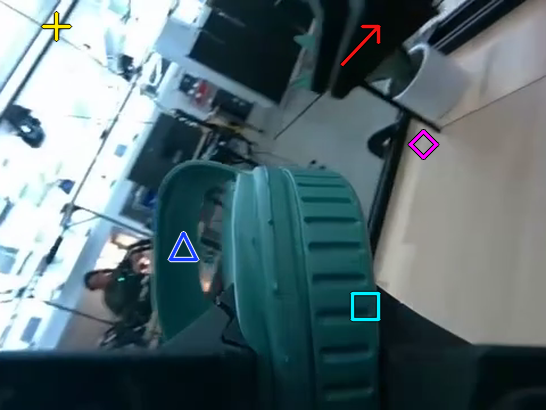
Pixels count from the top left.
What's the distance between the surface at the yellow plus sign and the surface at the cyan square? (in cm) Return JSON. {"value_cm": 317.6}
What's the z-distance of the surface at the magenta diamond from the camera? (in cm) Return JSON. {"value_cm": 57.7}
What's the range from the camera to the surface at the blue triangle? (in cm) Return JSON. {"value_cm": 16.0}
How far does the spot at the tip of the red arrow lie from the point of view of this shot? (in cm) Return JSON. {"value_cm": 22.1}
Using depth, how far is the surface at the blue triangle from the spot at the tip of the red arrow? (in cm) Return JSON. {"value_cm": 17.2}
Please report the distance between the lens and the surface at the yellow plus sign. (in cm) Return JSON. {"value_cm": 253.4}
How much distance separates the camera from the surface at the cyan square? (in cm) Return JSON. {"value_cm": 6.4}
